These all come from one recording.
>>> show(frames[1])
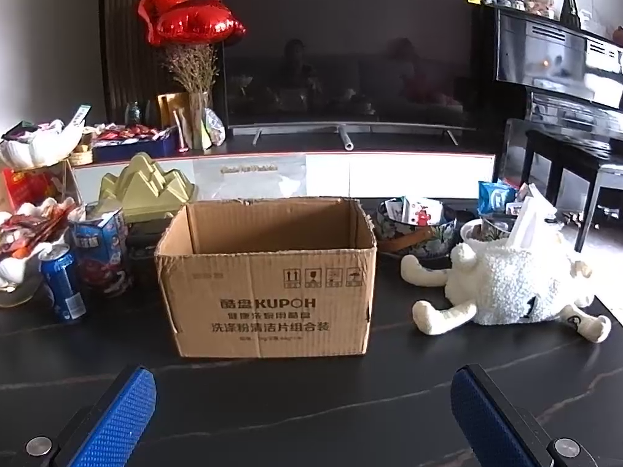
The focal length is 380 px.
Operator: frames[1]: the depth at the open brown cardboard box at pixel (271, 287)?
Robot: 39.5 centimeters.
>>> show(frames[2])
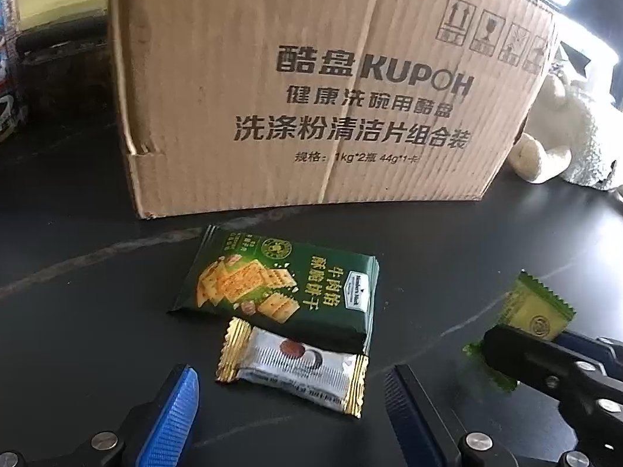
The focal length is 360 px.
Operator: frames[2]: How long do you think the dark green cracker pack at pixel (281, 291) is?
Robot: 8.4 centimeters.
